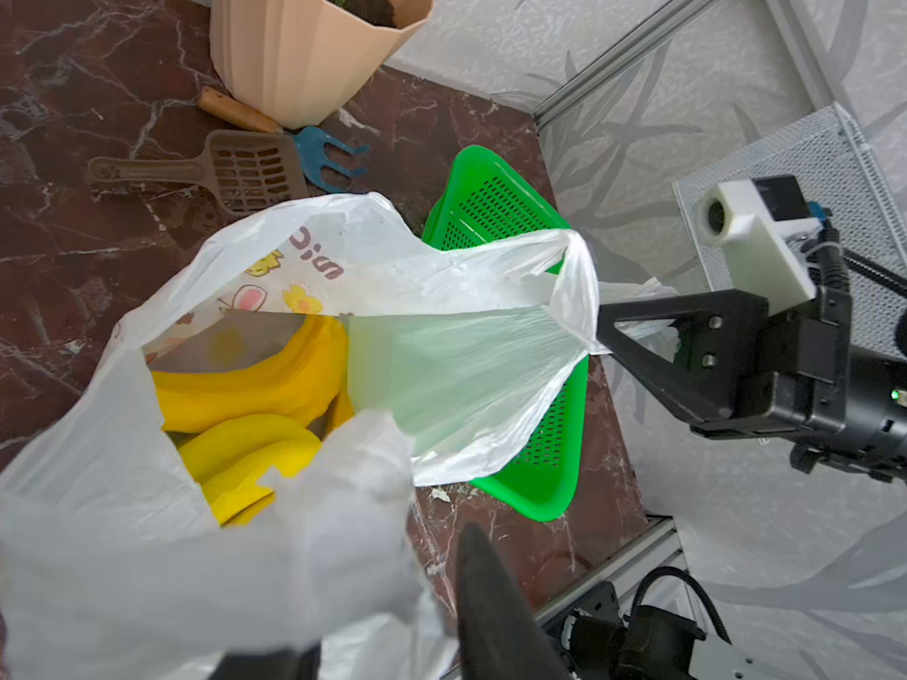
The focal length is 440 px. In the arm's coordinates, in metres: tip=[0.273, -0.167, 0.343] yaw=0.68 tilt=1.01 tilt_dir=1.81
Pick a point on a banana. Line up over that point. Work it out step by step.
Banana: pixel (289, 386)
Going straight down, the gripper lands at: (389, 546)
Gap right in the picture ≈ 0.082 m, after correcting for the viewing angle (in raw pixels, the point is left of the landing spot)
Gap up in the picture ≈ 0.092 m
Picture right, in the arm's axes = (cos(yaw), sin(yaw)) = (cos(0.68), sin(0.68)) = (0.778, 0.629)
Picture up, in the arm's axes = (-sin(yaw), cos(yaw)) = (-0.629, 0.778)
Move = gap right * picture right + gap up * picture up = 0.082 * (0.778, 0.629) + 0.092 * (-0.629, 0.778) = (0.006, 0.123) m
New position = tip + move = (0.273, -0.167) + (0.006, 0.123) = (0.279, -0.044) m
Length of the move = sqrt(0.006^2 + 0.123^2) = 0.123 m
Lined up already (within 0.02 m)? 0.123 >= 0.02, so no
